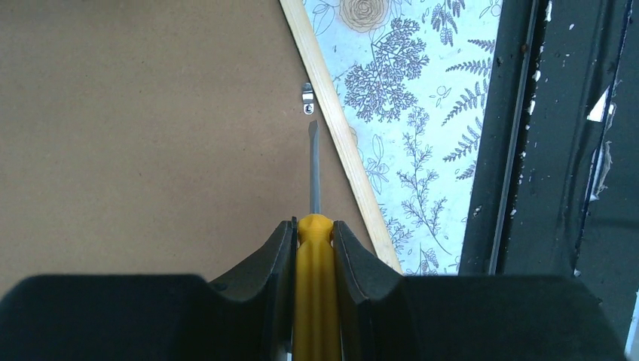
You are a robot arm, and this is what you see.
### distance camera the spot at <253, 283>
approx. 0.076 meters

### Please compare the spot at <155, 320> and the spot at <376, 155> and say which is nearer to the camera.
the spot at <155, 320>

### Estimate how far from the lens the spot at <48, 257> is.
approx. 0.272 meters

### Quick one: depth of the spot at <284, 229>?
approx. 0.128 meters

